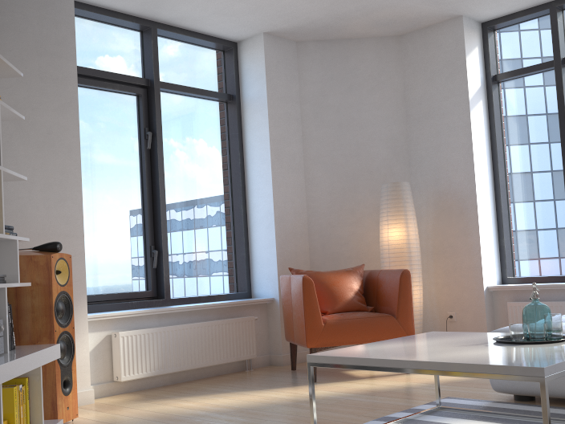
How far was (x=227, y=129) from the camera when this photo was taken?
21.9 ft

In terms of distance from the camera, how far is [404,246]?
20.2 feet

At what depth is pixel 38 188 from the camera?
4.69 metres

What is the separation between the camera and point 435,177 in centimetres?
658

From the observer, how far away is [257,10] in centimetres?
595

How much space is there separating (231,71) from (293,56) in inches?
23.8

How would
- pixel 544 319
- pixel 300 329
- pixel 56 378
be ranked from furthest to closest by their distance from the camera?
pixel 300 329, pixel 56 378, pixel 544 319

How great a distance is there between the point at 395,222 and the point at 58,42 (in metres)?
3.11

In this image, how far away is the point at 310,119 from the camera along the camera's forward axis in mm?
6767

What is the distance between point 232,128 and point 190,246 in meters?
1.22

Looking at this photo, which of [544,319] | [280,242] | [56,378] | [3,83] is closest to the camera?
[544,319]

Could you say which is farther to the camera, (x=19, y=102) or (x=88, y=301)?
(x=88, y=301)

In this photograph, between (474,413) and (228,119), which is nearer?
(474,413)

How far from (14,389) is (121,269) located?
226cm

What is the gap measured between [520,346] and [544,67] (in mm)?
3887

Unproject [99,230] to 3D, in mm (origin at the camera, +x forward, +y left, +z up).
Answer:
(5540, 1445, -148)

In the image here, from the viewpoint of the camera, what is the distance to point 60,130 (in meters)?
4.85

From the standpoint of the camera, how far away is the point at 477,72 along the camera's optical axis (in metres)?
6.53

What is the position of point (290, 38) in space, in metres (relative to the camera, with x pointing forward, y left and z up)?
(6.71, -0.07, 1.62)

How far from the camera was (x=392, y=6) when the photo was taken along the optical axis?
6.10 m

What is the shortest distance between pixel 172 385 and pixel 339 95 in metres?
3.12

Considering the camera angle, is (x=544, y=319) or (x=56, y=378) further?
(x=56, y=378)

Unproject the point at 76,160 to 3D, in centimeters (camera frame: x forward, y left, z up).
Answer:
(493, 144, 36)
